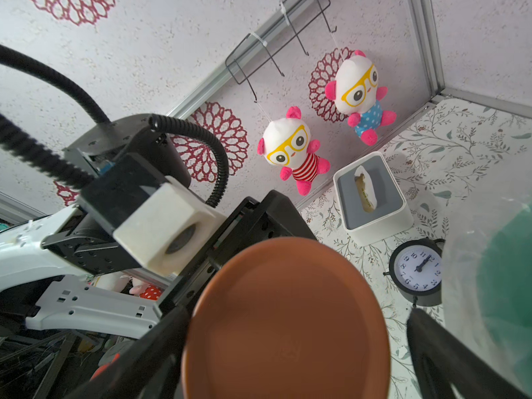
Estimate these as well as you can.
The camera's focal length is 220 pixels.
1. In a left-to-right mirrored copy of this picture, which half holds the clock: right or left? Answer in JSON.
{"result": "left"}
2. If this photo were rotated a quarter turn clockwise, which part would the clock end up in, bottom or top? Answer in JSON.
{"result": "bottom"}
3. Swinging the camera right or left: which one points it more away from the tissue box located at (368, 227)? Answer in JSON.
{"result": "left"}
4. To drag the tissue box located at (368, 227) toward the centre of the photo, which way should it be pulled, left or right? Answer in JSON.
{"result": "left"}
